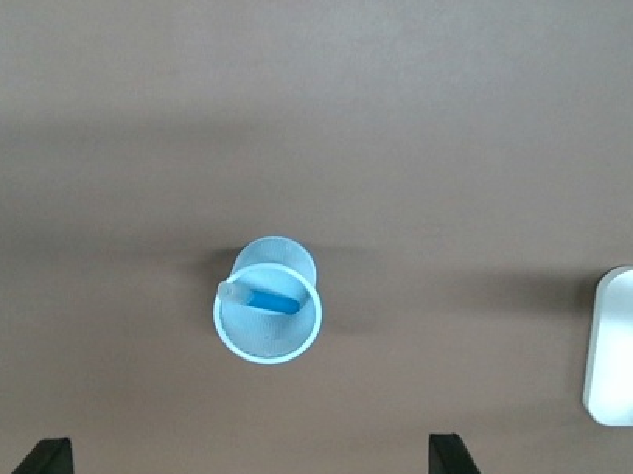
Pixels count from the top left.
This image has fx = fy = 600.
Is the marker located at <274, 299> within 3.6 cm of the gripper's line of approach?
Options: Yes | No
No
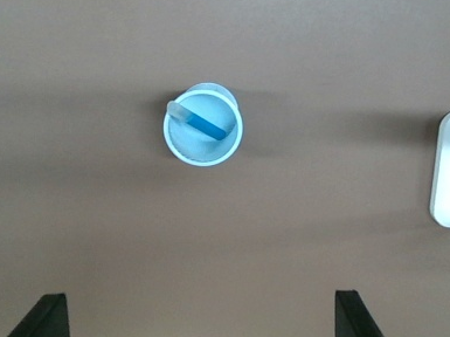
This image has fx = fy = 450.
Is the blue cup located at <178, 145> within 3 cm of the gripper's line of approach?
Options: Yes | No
No
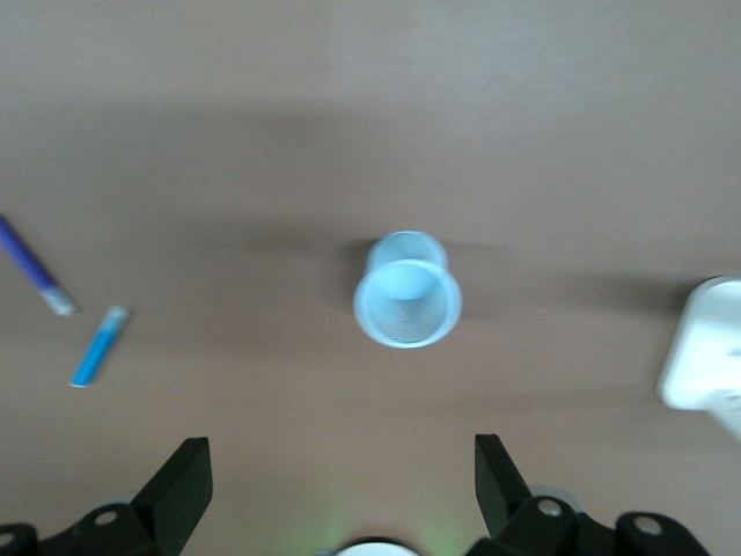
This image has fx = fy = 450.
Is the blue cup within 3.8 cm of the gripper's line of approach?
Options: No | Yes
No
